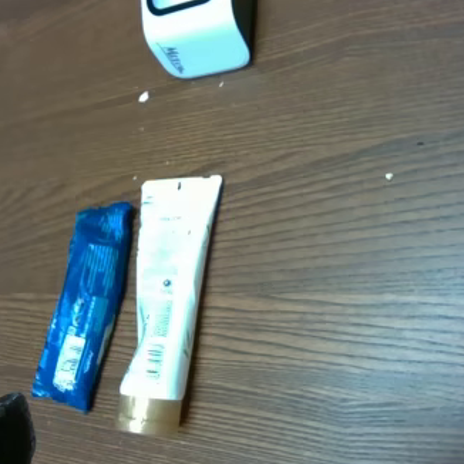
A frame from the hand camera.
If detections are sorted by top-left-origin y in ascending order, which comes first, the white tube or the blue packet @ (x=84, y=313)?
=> the white tube
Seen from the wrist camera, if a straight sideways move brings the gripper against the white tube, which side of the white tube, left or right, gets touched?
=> right
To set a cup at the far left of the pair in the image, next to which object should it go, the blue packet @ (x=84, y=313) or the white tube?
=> the blue packet
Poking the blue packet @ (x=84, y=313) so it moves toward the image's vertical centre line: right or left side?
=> left
